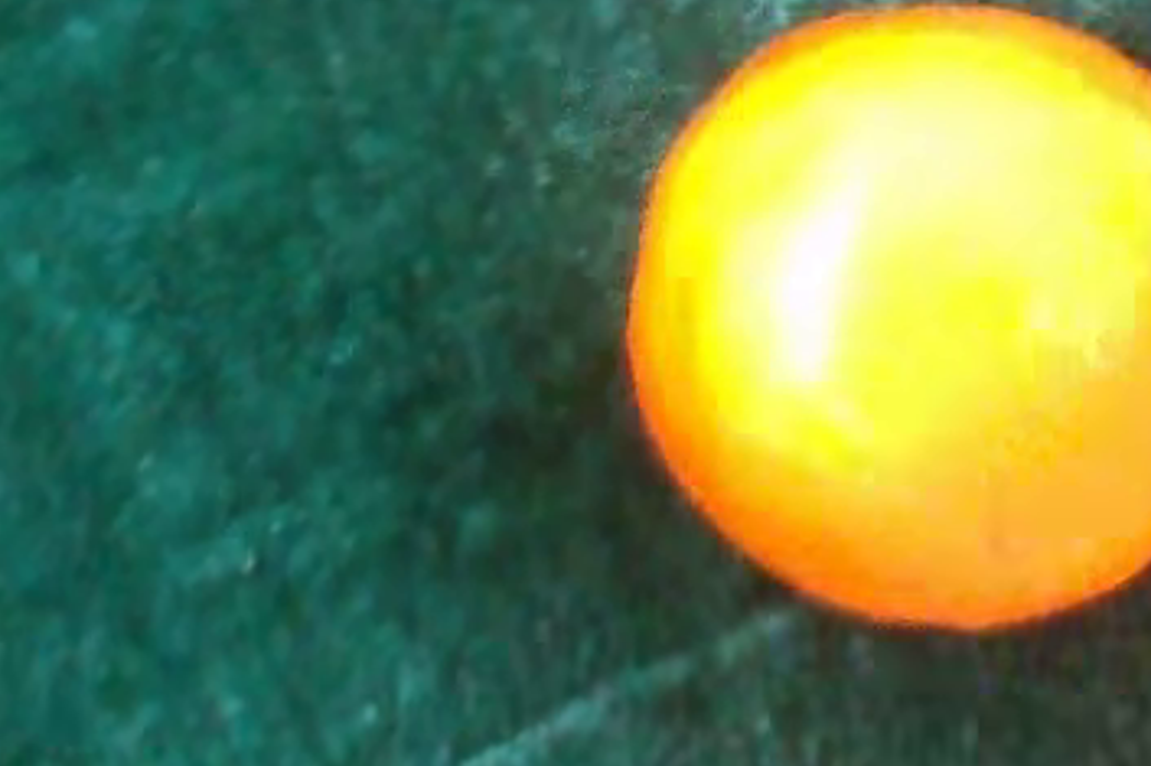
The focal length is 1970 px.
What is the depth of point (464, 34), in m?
0.271
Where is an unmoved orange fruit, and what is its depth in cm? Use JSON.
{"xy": [947, 311], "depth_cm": 22.3}
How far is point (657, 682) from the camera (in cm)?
28.1
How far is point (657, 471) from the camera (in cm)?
27.8
